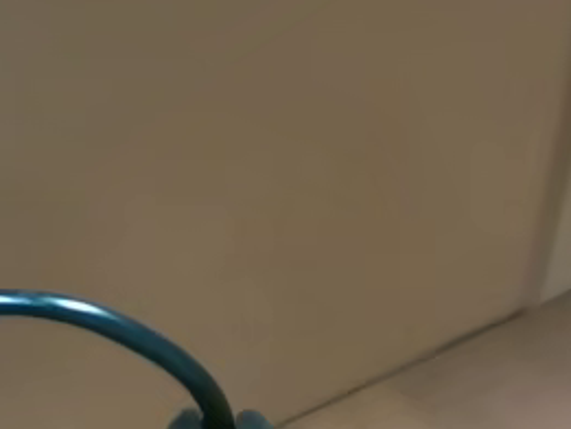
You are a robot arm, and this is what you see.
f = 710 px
pixel (235, 3) camera range (cm) = 39.0
closest to lens, pixel (215, 9) or pixel (471, 368) = pixel (215, 9)
farther object (pixel (528, 90) | pixel (25, 355)) = pixel (528, 90)
pixel (285, 176) depth estimate (cm) = 47.1
